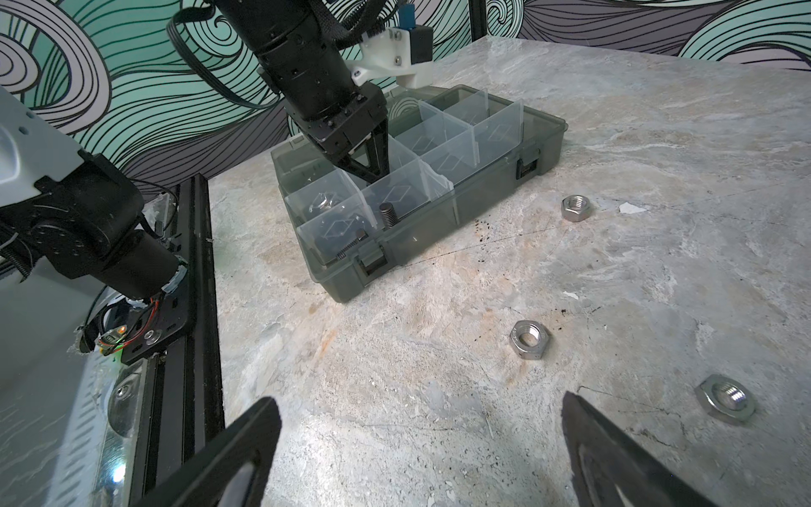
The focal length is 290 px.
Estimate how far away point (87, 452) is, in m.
0.241
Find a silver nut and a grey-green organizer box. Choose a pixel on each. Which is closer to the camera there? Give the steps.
Silver nut: at (725, 398), depth: about 16.4 cm
Grey-green organizer box: at (463, 162), depth: about 33.9 cm
Compare the depths: 16.4 < 33.9
Answer: silver nut
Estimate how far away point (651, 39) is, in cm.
46.3
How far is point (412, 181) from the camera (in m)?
0.317
